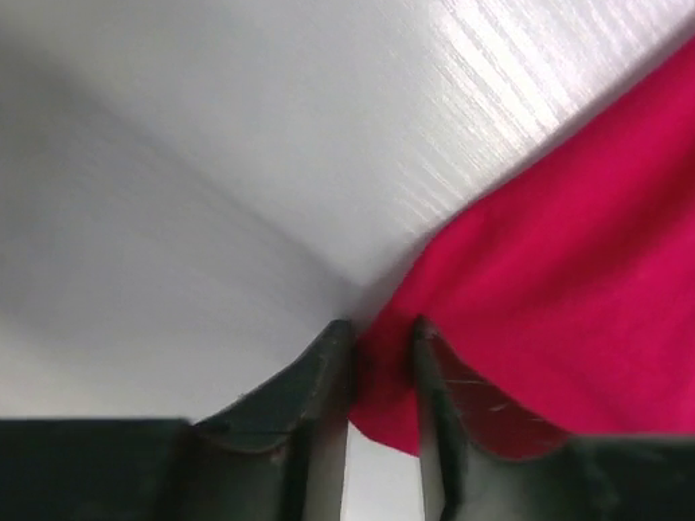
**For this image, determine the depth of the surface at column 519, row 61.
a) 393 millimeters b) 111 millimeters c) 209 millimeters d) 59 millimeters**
b)

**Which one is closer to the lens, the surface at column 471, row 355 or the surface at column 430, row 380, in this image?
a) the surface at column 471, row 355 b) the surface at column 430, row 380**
b)

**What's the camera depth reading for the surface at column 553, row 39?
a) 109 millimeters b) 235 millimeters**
a)

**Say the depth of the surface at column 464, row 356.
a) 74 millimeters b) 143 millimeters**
b)

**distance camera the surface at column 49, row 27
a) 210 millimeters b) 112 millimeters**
b)

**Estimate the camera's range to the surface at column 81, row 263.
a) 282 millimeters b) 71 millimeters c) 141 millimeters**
c)

